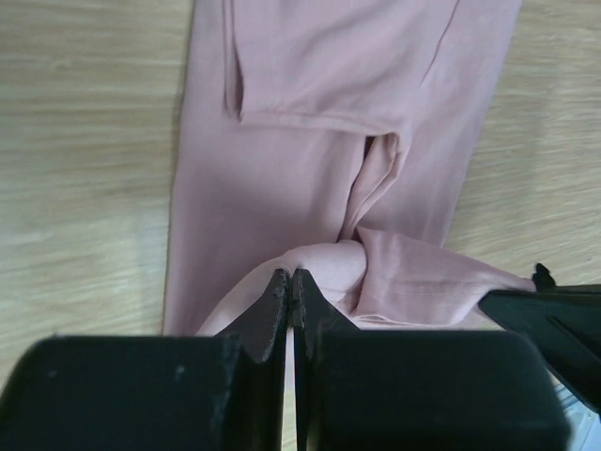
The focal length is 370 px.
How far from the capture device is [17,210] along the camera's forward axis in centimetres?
17.4

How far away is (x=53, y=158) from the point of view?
0.17m

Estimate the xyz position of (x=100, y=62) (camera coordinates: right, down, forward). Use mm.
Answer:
(-93, -76, 168)

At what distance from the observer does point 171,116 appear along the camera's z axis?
0.19m

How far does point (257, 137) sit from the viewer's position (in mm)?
212

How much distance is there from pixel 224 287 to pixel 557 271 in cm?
40.3

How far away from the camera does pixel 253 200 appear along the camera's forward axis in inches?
8.81

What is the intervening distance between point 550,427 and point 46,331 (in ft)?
0.77

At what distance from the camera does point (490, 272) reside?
23.2 cm

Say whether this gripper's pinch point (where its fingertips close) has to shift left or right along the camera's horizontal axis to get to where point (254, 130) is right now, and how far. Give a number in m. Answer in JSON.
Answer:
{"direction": "left", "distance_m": 0.023}

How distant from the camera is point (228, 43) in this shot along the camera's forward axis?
18.7 cm

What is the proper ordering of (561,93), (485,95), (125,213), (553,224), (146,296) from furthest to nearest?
(553,224) > (561,93) > (485,95) > (146,296) > (125,213)

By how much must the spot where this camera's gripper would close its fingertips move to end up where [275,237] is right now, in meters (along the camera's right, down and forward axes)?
(-0.013, -0.012, 0.088)

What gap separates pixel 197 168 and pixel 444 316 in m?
0.17

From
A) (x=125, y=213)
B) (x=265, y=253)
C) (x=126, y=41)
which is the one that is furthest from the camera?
(x=265, y=253)

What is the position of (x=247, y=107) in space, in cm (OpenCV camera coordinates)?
(-2.8, -6.3, 19.4)

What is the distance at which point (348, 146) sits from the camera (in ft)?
0.77

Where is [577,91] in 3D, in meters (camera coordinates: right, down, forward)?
(0.251, -0.124, 0.332)

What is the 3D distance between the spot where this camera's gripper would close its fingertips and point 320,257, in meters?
0.06

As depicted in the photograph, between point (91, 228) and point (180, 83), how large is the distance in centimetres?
8.8

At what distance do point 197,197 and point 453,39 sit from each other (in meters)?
0.19

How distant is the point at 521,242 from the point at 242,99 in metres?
0.33

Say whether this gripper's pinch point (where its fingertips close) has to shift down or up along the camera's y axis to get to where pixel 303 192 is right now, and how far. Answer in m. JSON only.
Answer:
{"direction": "up", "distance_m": 0.041}

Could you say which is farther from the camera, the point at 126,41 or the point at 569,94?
the point at 569,94

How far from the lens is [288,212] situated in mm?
237

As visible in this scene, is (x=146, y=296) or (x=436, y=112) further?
(x=436, y=112)

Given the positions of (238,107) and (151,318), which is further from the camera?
(151,318)
